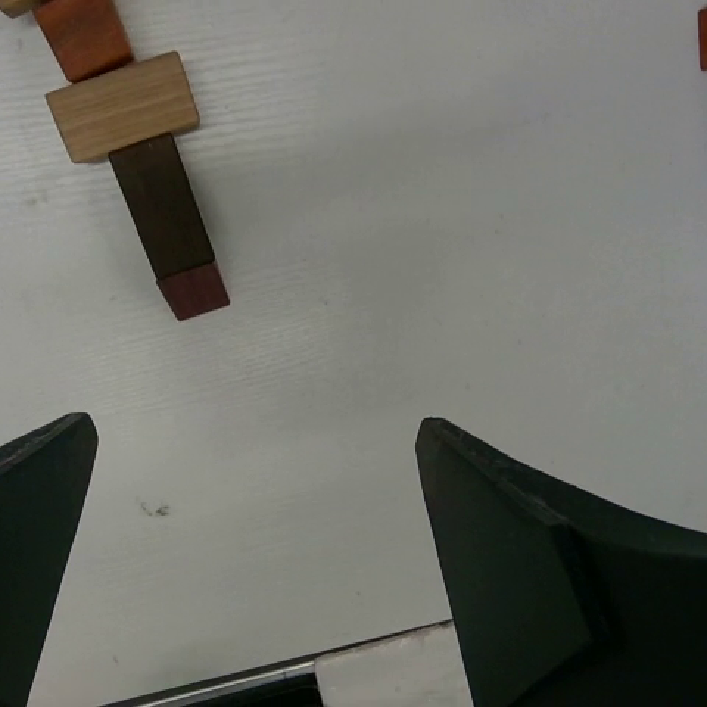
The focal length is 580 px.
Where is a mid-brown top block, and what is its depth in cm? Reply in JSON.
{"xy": [111, 111], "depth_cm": 24.5}
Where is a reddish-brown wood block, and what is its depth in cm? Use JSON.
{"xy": [84, 30], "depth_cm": 23.4}
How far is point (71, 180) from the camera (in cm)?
27.9
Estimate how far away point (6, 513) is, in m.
0.103
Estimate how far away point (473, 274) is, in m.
0.319
